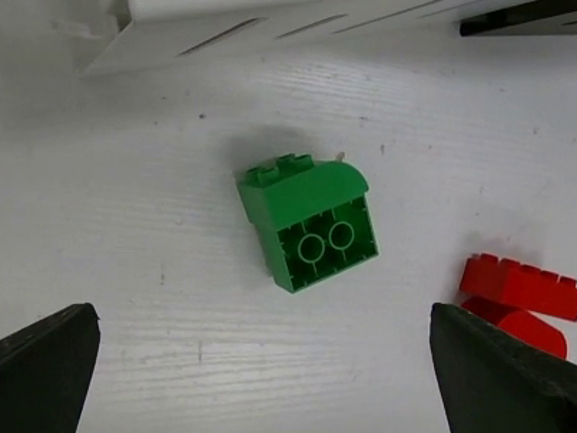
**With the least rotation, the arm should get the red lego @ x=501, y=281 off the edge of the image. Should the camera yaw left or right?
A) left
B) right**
A) left

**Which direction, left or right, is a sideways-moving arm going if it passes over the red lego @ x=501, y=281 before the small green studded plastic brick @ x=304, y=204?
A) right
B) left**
B) left

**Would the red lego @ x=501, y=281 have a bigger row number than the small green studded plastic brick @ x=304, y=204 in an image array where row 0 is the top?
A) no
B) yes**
B) yes

